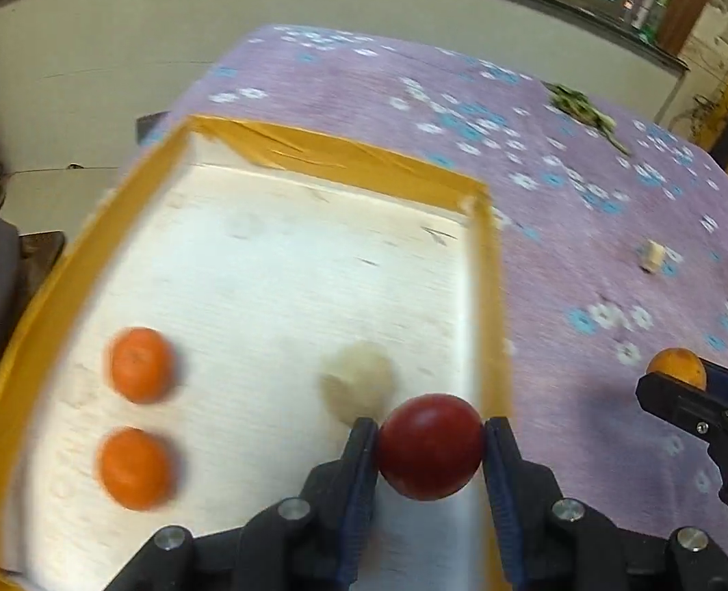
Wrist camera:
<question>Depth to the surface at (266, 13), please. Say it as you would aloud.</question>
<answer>one thousand thirty-six millimetres</answer>
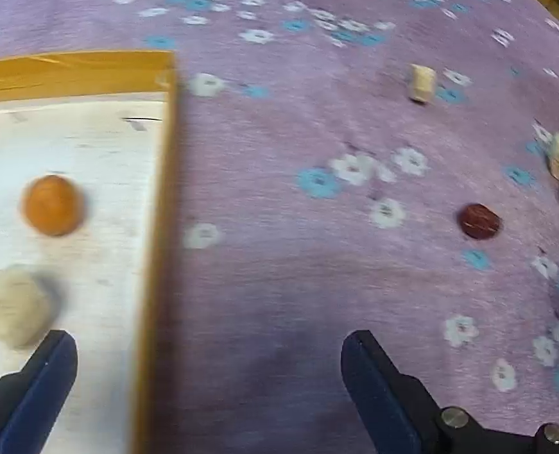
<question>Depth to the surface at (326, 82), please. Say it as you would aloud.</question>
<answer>two hundred seventy-six millimetres</answer>
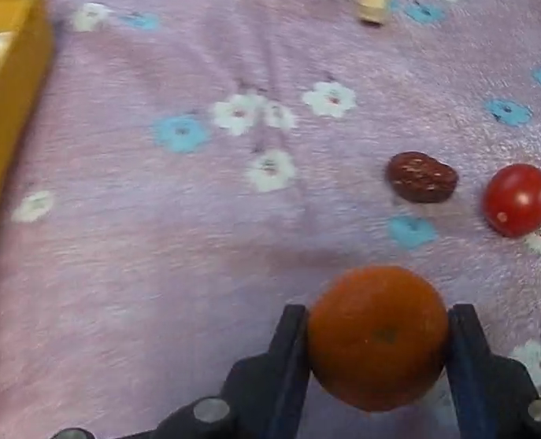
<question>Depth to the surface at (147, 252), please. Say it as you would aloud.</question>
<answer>one hundred seventy-eight millimetres</answer>
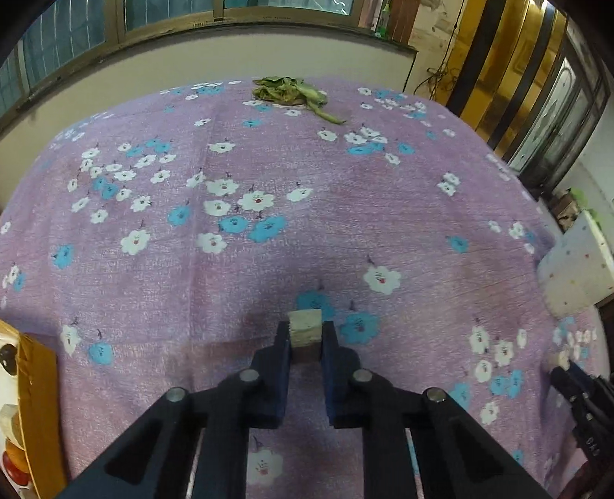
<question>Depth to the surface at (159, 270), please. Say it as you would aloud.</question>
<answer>one hundred thirty-seven millimetres</answer>
